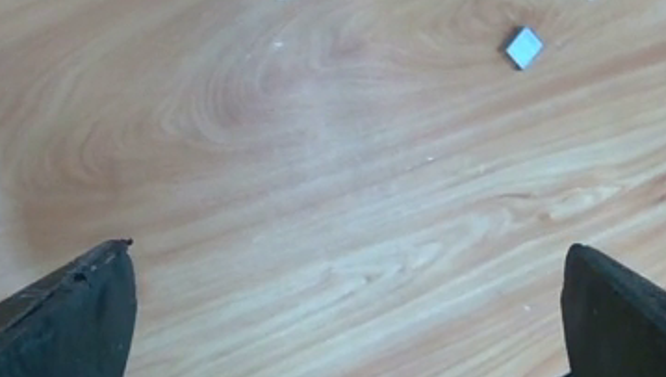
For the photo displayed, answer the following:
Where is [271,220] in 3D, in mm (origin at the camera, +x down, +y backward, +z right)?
(12, -316, -24)

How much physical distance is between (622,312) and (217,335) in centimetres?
21.9

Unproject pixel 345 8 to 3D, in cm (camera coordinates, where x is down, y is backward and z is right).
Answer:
(-7.2, -31.8, 0.5)

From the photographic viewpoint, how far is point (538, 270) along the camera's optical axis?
36.0 cm

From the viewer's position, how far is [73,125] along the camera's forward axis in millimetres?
288

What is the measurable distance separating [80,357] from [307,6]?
0.713ft

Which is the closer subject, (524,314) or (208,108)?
(208,108)

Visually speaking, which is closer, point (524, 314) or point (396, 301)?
point (396, 301)

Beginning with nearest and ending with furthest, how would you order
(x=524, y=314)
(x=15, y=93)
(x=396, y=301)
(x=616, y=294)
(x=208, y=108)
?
1. (x=616, y=294)
2. (x=15, y=93)
3. (x=208, y=108)
4. (x=396, y=301)
5. (x=524, y=314)

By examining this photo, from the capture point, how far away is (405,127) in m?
0.331

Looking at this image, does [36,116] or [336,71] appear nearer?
[36,116]

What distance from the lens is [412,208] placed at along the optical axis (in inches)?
13.23

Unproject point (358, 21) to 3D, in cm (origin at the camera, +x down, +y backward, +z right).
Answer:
(-6.7, -32.0, 1.1)

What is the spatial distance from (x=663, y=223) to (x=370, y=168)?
15.6cm

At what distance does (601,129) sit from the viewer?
0.365 meters

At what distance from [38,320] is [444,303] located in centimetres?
25.8

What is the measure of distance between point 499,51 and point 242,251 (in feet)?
0.457

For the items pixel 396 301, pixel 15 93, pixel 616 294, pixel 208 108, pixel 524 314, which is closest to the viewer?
pixel 616 294

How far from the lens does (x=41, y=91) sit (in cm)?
28.3

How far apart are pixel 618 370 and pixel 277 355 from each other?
0.714 feet

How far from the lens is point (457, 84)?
338mm

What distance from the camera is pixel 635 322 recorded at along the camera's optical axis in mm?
110

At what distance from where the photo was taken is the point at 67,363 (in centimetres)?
11.4
